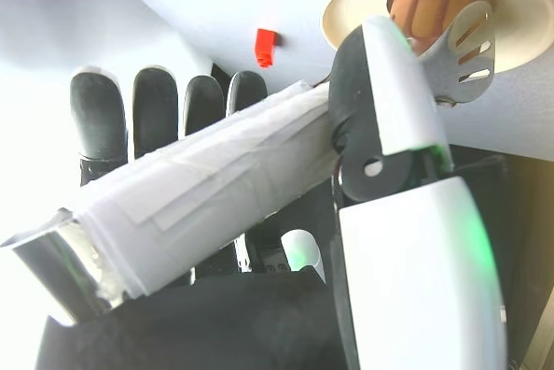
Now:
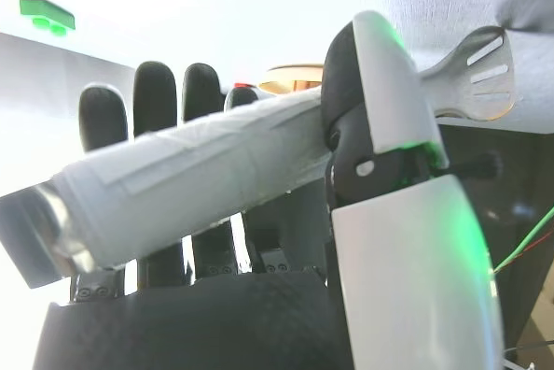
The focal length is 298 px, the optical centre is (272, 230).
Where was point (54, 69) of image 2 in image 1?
out of view
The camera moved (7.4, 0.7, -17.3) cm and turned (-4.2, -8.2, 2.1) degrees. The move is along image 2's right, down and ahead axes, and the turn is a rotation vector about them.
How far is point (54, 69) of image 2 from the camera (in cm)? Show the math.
In image 1: out of view, so can't triangulate
Depth by eye ≈ 32.0 cm
